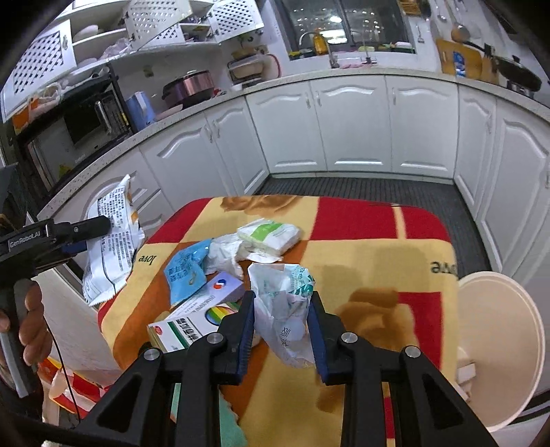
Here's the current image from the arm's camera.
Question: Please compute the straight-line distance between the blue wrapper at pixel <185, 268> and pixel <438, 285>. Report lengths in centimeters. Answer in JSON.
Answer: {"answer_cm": 32.8}

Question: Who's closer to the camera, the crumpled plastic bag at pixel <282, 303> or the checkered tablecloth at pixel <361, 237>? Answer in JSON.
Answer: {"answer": "crumpled plastic bag"}

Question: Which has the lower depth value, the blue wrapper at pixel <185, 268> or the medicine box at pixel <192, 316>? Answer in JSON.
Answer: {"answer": "medicine box"}

